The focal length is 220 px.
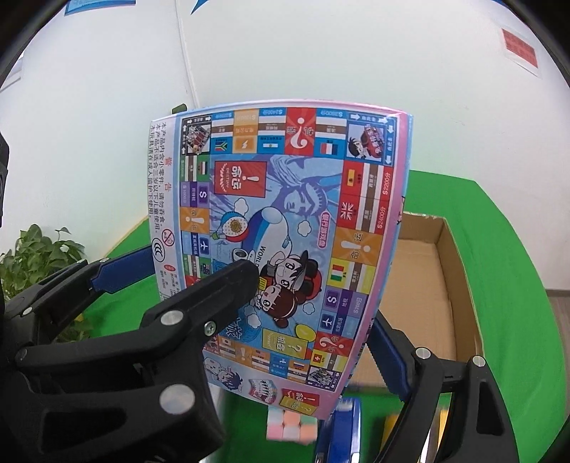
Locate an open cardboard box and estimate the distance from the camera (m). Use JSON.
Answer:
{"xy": [428, 285], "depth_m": 0.358}

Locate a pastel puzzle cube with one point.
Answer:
(290,427)

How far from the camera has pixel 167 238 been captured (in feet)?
0.452

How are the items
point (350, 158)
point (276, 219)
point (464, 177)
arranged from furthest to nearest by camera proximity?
point (464, 177), point (276, 219), point (350, 158)

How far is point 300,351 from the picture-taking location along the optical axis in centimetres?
12.7

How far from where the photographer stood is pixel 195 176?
0.392 feet

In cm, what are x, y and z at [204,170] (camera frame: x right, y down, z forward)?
(-4.8, -4.4, 11.7)

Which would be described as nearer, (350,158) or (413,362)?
(413,362)

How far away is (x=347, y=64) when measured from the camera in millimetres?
571

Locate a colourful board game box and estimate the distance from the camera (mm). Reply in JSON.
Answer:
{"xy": [285, 221], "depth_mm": 111}

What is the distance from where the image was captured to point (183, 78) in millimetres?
761

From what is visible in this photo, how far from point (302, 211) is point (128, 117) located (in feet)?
3.182

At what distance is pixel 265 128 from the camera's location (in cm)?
9.8

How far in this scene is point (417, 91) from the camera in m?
0.530

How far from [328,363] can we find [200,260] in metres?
0.102

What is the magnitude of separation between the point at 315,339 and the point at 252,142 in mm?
114

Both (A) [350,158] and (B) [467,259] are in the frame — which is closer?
(A) [350,158]

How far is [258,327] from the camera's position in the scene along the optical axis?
0.133 metres

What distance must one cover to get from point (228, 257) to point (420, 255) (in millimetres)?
433

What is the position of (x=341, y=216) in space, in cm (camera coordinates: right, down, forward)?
(2.5, -1.4, 10.0)
